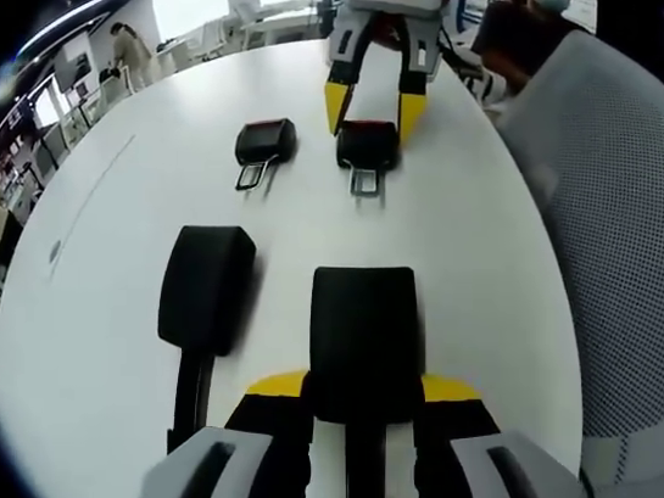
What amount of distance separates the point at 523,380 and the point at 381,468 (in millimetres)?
98

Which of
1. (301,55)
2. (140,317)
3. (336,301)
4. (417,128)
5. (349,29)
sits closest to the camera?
(336,301)

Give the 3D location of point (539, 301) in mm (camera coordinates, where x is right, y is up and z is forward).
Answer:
(141, -37, 134)

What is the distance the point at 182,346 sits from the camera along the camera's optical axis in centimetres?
12.6

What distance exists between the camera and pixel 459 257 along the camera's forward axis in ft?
0.52

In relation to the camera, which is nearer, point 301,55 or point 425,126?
point 425,126

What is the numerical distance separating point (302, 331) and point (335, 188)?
4.38 inches

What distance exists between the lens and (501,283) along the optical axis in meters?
0.14

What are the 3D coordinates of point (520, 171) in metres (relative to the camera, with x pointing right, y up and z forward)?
(0.198, 0.084, 0.212)

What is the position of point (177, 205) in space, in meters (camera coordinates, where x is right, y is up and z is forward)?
(-0.145, 0.040, 0.208)

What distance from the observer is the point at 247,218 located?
190 millimetres

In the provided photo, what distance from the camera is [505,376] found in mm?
114

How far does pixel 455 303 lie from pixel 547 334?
0.07 metres

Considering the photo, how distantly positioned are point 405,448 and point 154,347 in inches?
6.74

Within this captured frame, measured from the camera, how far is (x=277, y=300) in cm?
15.4

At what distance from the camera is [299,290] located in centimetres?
15.7

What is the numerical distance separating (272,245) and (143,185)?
0.20 metres

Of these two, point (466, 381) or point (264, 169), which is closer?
point (466, 381)

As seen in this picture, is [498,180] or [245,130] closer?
[498,180]

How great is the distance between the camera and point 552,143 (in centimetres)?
16.6

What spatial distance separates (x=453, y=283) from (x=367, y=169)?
11.2 centimetres

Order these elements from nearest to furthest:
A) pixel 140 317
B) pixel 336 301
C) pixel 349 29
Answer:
pixel 336 301 < pixel 140 317 < pixel 349 29

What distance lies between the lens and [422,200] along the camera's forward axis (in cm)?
18.5
